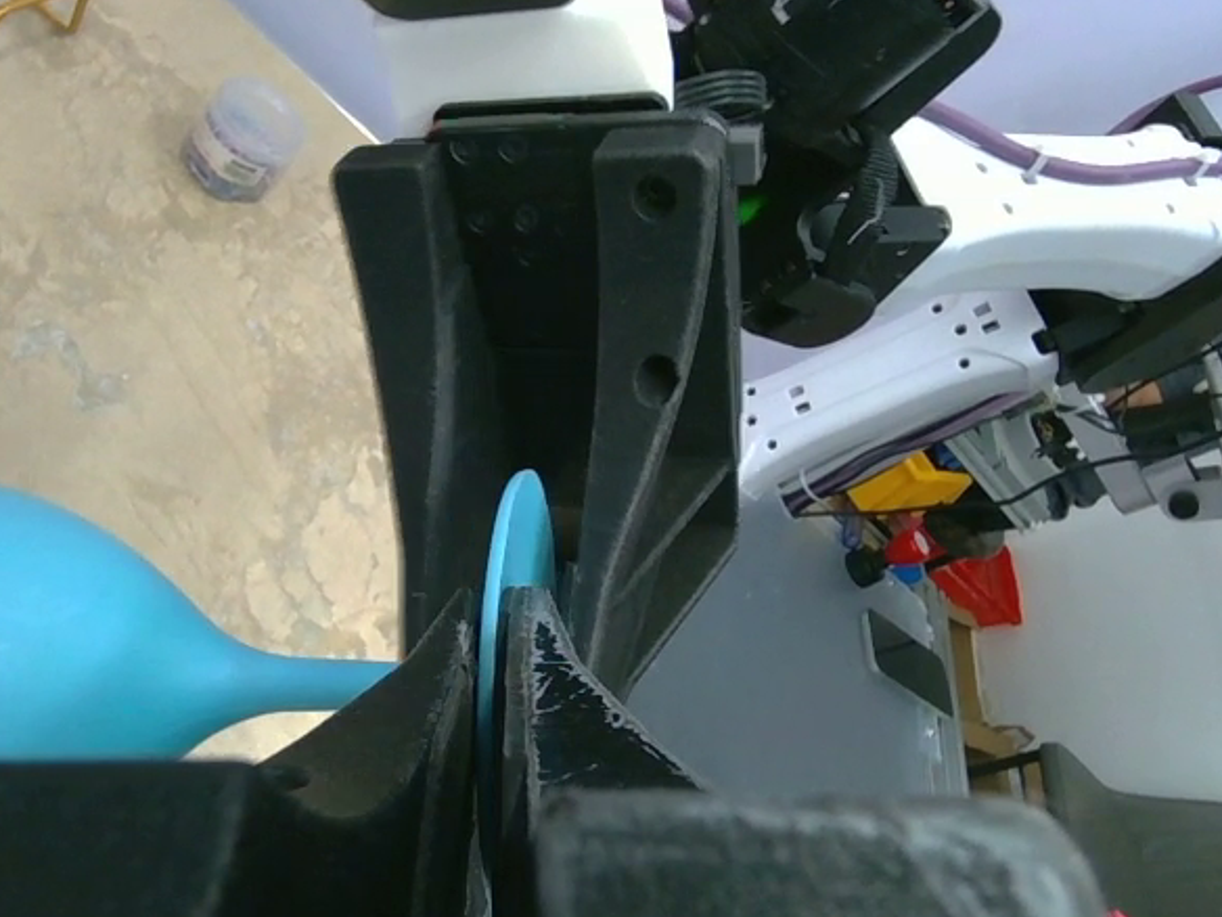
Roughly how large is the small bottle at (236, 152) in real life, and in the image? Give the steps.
True size ≈ 7.8 cm
Endpoints: (209, 193), (277, 91)
Size in pixels = √((277 - 209)² + (193 - 91)²) = 123 px
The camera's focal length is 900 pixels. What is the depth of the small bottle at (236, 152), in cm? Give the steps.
Depth = focal length · true size / size in pixels = 900 · 7.8 / 123 = 57.1 cm
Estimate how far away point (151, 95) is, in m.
0.58
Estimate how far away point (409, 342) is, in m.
0.18
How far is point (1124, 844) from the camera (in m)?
2.11
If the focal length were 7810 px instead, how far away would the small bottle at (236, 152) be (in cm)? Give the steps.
Depth = focal length · true size / size in pixels = 7810 · 7.8 / 123 = 495.3 cm
